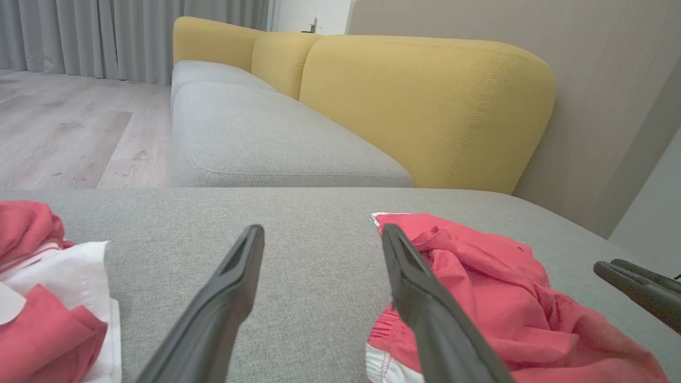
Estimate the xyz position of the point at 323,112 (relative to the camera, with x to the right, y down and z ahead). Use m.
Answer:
(-0.078, -0.354, 1.362)

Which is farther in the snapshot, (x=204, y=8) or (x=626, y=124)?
(x=204, y=8)

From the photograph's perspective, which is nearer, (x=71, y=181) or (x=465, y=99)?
(x=465, y=99)

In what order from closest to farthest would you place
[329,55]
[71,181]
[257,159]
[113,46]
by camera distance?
[257,159] < [71,181] < [329,55] < [113,46]

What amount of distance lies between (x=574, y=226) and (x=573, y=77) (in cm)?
45.7

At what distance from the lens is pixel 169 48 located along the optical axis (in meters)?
2.960

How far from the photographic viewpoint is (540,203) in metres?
0.851

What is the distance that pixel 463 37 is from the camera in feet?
3.601

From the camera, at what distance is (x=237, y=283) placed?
0.073 meters

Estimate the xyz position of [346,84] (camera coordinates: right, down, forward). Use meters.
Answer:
(0.023, -0.422, 1.198)

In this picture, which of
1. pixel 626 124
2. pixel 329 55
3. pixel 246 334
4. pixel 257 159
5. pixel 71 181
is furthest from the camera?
pixel 329 55

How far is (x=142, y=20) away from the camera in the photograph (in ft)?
9.074

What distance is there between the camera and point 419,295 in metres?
0.075

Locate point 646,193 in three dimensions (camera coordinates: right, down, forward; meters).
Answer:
(0.787, 0.006, 0.770)

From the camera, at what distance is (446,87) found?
0.769 metres

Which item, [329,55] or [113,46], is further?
[113,46]

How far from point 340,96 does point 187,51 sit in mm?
1826

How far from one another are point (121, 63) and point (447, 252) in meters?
3.655

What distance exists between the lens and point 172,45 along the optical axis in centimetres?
296.8

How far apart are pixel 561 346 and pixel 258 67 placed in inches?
98.56

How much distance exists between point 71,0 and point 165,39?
2.586ft

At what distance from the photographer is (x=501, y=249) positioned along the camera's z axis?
0.900 ft

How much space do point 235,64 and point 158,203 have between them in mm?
2523
